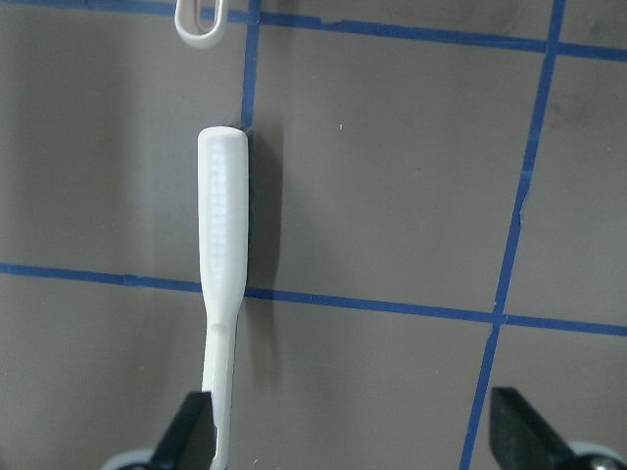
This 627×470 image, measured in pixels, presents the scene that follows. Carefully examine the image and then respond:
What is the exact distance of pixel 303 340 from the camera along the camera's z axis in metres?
0.431

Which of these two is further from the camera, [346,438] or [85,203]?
[346,438]

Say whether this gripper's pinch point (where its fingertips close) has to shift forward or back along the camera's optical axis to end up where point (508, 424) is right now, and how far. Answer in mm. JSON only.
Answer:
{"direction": "back", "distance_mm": 29}

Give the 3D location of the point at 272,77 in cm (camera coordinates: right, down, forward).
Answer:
(-3.9, -12.9, 37.8)

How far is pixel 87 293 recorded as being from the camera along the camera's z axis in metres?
0.426

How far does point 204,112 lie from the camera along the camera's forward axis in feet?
1.264

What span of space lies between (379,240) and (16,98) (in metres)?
0.337

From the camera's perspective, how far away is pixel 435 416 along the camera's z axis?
1.458 feet

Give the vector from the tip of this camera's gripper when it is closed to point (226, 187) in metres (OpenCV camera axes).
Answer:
(-0.081, -0.094, 0.184)

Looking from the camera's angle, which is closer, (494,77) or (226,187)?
(226,187)

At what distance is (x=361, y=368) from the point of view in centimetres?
43.6

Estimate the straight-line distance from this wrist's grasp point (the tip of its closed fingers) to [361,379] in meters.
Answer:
0.292

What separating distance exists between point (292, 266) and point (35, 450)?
335mm

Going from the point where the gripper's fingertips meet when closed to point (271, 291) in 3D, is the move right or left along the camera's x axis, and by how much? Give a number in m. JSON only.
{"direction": "left", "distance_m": 0.055}

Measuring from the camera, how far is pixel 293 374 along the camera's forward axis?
43.9 cm

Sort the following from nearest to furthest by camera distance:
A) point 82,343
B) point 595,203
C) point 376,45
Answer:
point 376,45, point 595,203, point 82,343

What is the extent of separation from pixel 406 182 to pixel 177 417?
307mm

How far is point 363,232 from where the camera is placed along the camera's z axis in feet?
1.333

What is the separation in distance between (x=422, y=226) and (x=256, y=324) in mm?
179

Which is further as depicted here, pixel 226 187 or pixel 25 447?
pixel 25 447

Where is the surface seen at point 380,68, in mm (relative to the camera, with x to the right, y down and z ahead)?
(51, -136, 375)

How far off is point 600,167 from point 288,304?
0.299 m

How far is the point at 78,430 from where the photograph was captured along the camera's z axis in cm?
45.7

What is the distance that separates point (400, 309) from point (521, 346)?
0.396 feet

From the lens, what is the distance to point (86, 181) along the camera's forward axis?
401mm

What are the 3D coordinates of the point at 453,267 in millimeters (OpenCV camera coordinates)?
(121, 33, 411)

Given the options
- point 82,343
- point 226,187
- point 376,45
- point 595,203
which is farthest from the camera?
point 82,343
